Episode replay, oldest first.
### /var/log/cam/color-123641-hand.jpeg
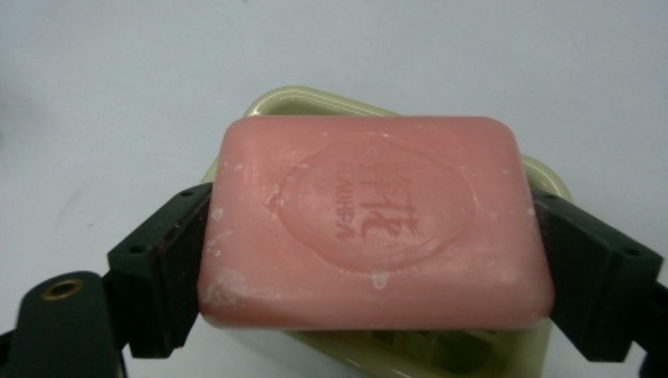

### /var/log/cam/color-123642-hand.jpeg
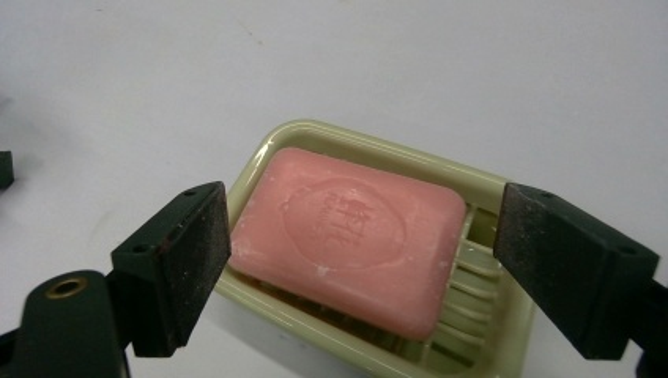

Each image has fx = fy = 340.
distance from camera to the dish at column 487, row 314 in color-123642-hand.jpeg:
12 centimetres
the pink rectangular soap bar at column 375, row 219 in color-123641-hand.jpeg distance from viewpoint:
7 centimetres
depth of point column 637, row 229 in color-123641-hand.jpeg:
13 centimetres
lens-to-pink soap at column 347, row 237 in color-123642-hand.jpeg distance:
11 centimetres
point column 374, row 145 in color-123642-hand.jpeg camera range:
15 centimetres
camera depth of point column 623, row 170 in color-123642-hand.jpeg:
16 centimetres
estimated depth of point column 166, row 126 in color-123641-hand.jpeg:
18 centimetres
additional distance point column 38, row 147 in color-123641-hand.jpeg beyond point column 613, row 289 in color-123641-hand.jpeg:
12 centimetres
